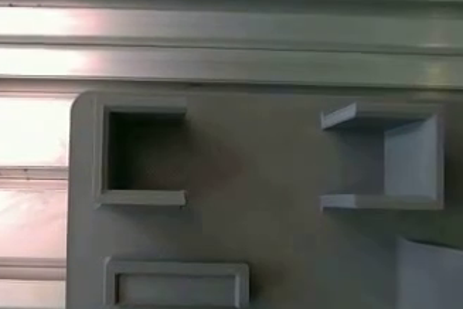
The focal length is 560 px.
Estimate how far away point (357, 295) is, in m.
0.239
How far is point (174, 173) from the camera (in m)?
0.240
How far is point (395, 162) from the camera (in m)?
0.231
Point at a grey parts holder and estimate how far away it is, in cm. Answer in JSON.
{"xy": [391, 143], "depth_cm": 23.4}
